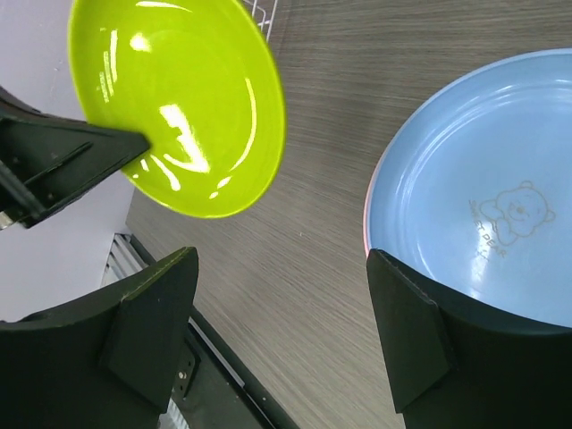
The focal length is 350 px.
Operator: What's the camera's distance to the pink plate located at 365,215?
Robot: 11.3in
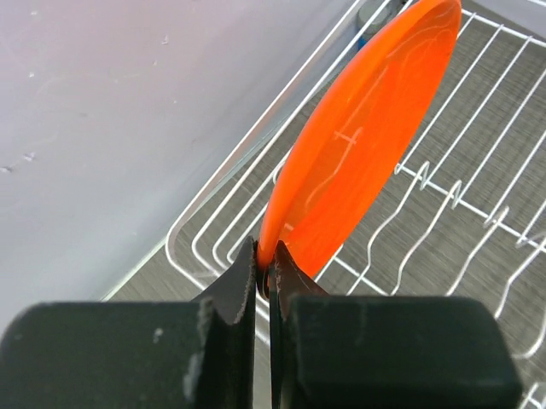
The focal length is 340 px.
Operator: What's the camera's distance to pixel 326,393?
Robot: 1.2in
